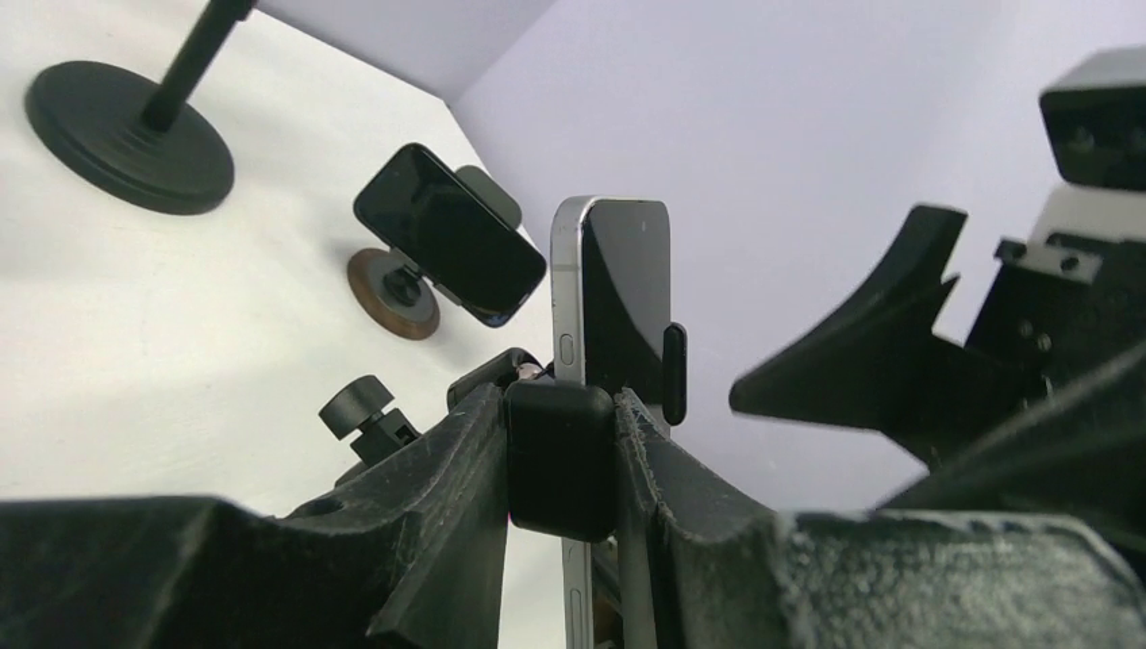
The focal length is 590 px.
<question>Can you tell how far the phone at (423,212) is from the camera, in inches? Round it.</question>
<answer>18 in</answer>
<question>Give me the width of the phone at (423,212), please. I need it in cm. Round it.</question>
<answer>7 cm</answer>
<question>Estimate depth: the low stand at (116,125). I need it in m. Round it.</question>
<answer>0.35 m</answer>
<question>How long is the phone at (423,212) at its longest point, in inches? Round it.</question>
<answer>6 in</answer>
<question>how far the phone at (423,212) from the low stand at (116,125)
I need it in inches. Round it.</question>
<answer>8 in</answer>
